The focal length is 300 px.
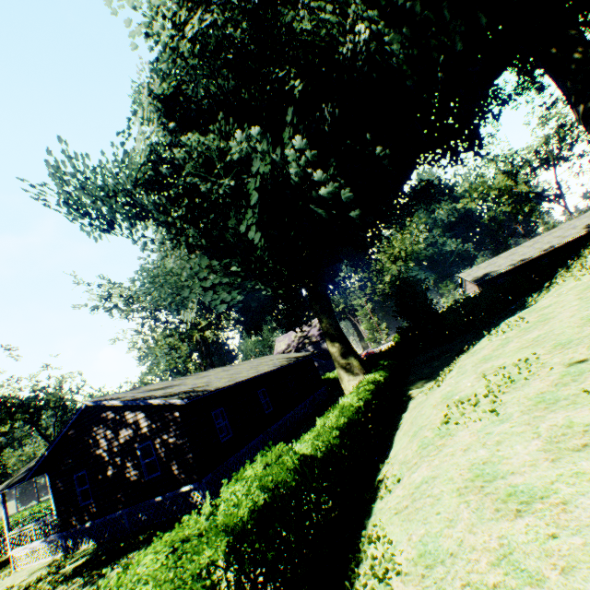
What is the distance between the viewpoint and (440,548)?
4004 millimetres

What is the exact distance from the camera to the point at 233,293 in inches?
642

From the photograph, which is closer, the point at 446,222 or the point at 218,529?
the point at 218,529

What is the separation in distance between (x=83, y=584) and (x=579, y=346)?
16.8 m

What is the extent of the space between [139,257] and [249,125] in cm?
1372

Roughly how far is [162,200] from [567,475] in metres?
16.7

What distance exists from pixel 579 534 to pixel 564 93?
719 inches

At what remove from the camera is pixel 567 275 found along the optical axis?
12430 mm

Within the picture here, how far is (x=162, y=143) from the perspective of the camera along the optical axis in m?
13.7

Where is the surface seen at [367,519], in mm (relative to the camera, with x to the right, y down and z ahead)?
(1482, 4598, 6043)

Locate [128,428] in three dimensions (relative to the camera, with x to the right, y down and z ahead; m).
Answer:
(-8.35, 6.68, 14.80)

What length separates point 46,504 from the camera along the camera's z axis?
1626 inches

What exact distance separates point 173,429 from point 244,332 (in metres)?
12.7

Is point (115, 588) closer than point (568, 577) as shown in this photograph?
No

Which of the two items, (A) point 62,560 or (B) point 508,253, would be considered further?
(B) point 508,253

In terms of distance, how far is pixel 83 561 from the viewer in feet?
42.3

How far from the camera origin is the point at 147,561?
4102 mm

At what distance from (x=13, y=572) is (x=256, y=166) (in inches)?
1031

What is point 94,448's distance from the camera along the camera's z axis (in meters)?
15.6

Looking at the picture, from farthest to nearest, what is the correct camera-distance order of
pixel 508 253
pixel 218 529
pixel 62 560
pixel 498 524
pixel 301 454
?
pixel 508 253, pixel 62 560, pixel 301 454, pixel 218 529, pixel 498 524

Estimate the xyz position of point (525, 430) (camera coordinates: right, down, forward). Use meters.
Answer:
(3.80, 2.24, 4.85)

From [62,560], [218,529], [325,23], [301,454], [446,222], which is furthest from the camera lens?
[446,222]

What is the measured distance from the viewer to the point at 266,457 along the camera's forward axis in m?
6.88
